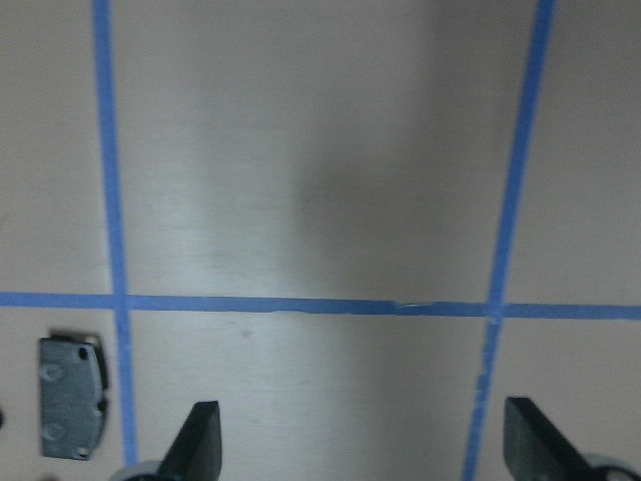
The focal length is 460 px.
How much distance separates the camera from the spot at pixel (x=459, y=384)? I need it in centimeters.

Roughly 31 cm.

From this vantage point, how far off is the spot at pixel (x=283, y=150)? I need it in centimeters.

Roughly 27 cm.

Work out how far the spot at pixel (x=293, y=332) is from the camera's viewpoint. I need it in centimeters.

Roughly 30 cm.

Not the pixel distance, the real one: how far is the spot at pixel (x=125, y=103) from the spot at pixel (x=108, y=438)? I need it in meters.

Roughly 0.23 m.

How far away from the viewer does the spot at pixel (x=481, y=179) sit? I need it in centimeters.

Roughly 28 cm.

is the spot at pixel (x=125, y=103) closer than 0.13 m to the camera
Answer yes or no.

No.

